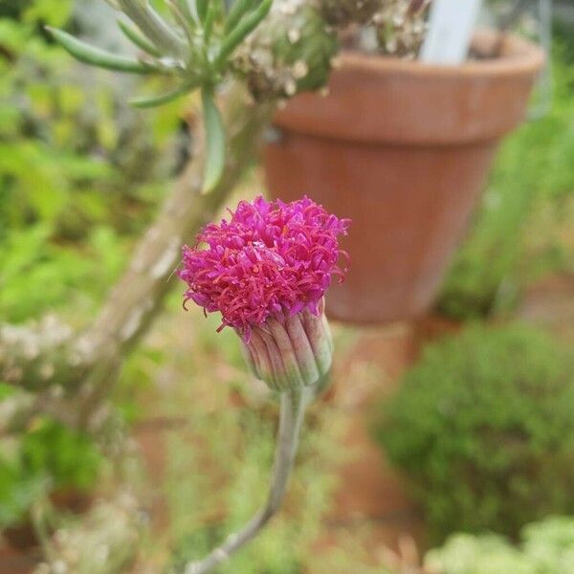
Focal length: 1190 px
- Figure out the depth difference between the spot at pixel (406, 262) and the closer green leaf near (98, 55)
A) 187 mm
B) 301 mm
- A)
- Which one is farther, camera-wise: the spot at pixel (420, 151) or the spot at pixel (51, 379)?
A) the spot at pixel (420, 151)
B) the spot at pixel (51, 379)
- A)
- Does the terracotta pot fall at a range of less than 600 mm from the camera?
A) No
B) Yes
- B)
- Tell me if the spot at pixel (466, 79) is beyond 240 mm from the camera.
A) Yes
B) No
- A)
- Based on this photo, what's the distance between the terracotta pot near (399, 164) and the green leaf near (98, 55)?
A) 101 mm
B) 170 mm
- B)
